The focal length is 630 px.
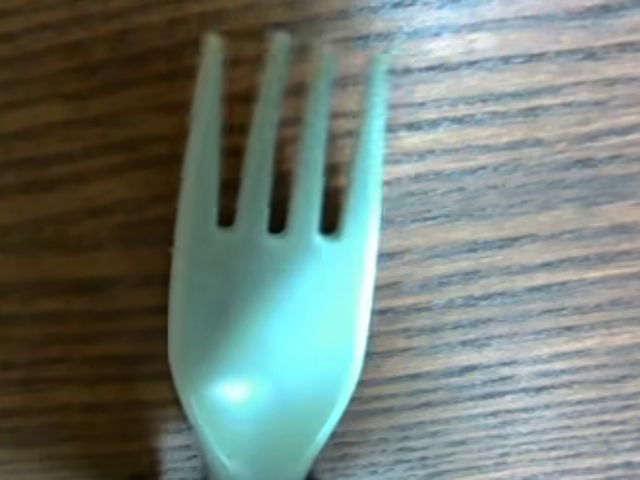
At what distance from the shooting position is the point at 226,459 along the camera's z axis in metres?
0.082

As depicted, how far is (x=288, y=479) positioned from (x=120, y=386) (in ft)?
0.089

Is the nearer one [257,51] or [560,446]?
[257,51]

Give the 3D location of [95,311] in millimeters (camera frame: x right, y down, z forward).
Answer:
(-30, 10, 81)

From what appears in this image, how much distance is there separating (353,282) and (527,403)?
35 millimetres

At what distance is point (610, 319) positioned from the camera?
9.1 cm

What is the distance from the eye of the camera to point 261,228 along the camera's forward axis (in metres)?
0.076

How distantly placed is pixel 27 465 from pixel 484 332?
70 mm

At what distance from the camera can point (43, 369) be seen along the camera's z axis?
0.083m

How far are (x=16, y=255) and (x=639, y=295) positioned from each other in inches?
3.27

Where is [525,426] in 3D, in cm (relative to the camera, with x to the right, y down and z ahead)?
(3.0, 2.8, 9.6)

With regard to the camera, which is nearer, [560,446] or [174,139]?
[174,139]

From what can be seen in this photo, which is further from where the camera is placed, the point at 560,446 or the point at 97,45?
the point at 560,446

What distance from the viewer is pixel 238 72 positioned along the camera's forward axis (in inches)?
2.89

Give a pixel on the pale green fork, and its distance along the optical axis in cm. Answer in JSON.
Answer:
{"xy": [272, 317], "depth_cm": 7.8}

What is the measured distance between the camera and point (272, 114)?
0.075 m

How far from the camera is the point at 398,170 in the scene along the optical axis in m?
0.080

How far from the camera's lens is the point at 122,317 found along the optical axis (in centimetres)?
8.2
